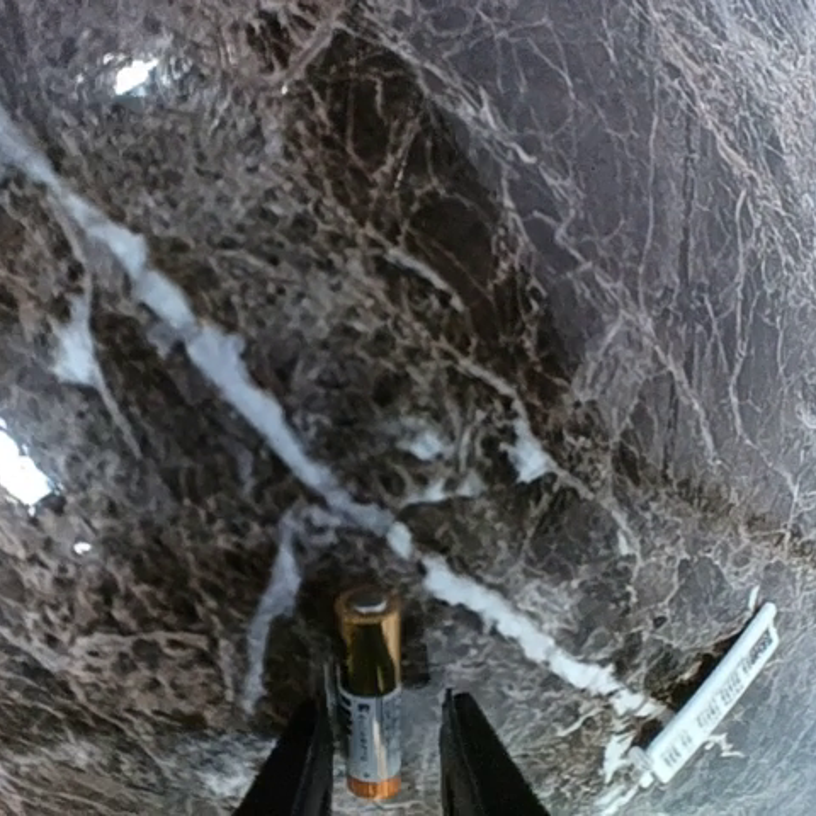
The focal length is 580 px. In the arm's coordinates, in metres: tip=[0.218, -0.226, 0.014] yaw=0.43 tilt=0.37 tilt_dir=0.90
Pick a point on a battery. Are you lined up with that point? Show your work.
Battery: at (371, 621)
Where the gripper would land: (387, 718)
Error right in the picture ≈ -0.003 m
Error up in the picture ≈ 0.025 m
Picture right, in the arm's axes = (cos(yaw), sin(yaw)) = (cos(0.43), sin(0.43)) = (0.909, 0.417)
Picture up, in the arm's axes = (-sin(yaw), cos(yaw)) = (-0.417, 0.909)
Move = error right × picture right + error up × picture up = -0.003 × (0.909, 0.417) + 0.025 × (-0.417, 0.909) = (-0.013, 0.021) m
Goal = tip + move = (0.218, -0.226) + (-0.013, 0.021) = (0.205, -0.205) m
Distance to move = √((-0.013)² + 0.021²) = 0.025 m
Lined up (within 0.02 m)? 0.025 ≥ 0.02, so no
